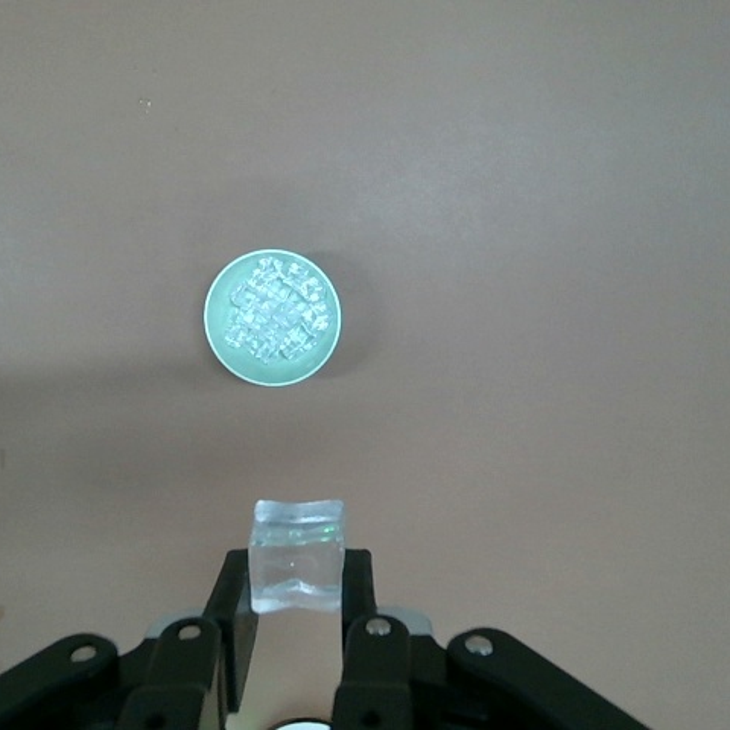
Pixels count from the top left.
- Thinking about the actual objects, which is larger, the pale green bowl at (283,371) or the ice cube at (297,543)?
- the pale green bowl
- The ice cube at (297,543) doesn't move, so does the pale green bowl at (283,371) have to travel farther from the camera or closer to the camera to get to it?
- closer
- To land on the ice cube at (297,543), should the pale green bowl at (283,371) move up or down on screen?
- down
